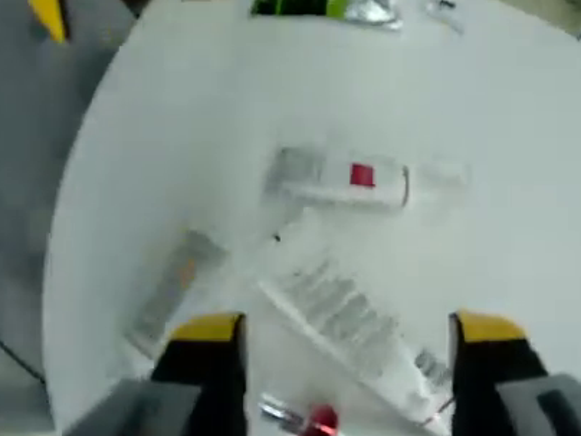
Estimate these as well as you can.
Checking: how far is the surface at (207, 130) from my camera right now?
[A] 0.326 m
[B] 0.217 m
B
If you stretched a string from the surface at (493, 148) straight to the surface at (475, 53), how long would it be?
[A] 0.070 m
[B] 0.124 m
B
Is the gap between the camera and the surface at (105, 308) smaller than 0.1 m?
[A] Yes
[B] No
B
Is the surface at (238, 79) further away from the camera than the surface at (423, 291)?
[A] No
[B] Yes
B
